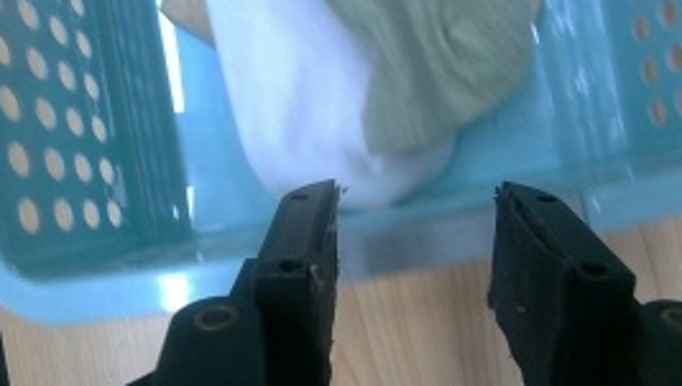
Give me the difference in range between the white sock at (295,90) and the surface at (231,382), the first being farther. Give it in cm.
Answer:
Approximately 12.8 centimetres.
Is the distance from the camera to the surface at (34,354) smaller than the distance from the camera to the surface at (537,213)? Return a boolean.
Answer:
False
Depth estimate for the surface at (586,113), please. Give it in cm.
Answer:
Approximately 21.3 centimetres.
